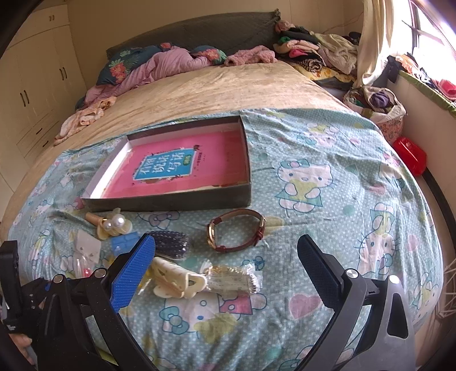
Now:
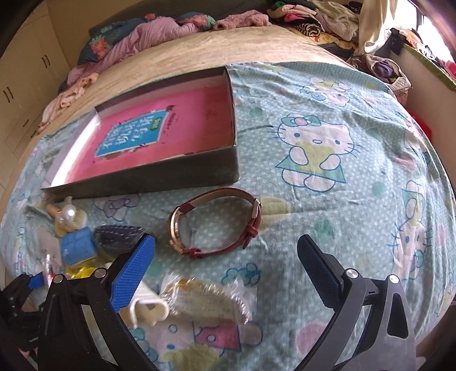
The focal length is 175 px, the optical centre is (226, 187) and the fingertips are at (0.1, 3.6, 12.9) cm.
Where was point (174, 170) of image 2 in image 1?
[206, 197]
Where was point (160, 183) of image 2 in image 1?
[195, 205]
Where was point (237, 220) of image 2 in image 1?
[249, 229]
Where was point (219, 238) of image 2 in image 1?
[238, 241]
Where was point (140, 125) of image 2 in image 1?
[173, 159]
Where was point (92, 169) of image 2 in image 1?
[133, 190]
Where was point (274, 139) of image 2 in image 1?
[274, 177]
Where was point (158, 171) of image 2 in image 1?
[194, 197]
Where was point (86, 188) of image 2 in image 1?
[129, 204]
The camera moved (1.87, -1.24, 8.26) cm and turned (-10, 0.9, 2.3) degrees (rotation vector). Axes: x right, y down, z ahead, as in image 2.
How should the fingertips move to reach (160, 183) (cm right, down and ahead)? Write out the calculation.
Same point in image 1: (195, 205)
Lens distortion: too large to triangulate
Depth ≈ 15.3 cm
Right of the camera ≈ -6.0 cm
Down from the camera ≈ -0.4 cm
Offset = (right, down, depth) - fingertips = (-6.0, -0.4, 15.3) - (0.1, 3.6, 12.9) = (-6.1, -4.0, 2.4) cm
If I closed now, would that point be between the fingertips? no
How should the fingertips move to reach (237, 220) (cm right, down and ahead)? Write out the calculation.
Same point in image 1: (249, 229)
Lens distortion: small
With the camera's turn undone = (249, 229) rotated by (10, -0.9, -2.3) degrees = (247, 197)
Shift in y = 197 - 220 = -23 px
Pixels from centre = 197 - 187 = 10 px
Depth = (focal length * move down - pixels from centre * move ahead) / shift = (175 * (-1.24) - 10 * 8.26) / (-23) = (-217 - 82.6) / (-23) = -299.6 / (-23) = 13.0 cm
Right of the camera = (x - centre x) * depth / focal length = (237 - 226) * 13.0 / 175 = 0.8 cm
Down from the camera = (y - centre y) * depth / focal length = (220 - 187) * 13.0 / 175 = 2.5 cm
Offset = (right, down, depth) - fingertips = (0.8, 2.5, 13.0) - (0.1, 3.6, 12.9) = (0.7, -1.1, 0.1) cm
If I closed now, would that point be between the fingertips? maybe
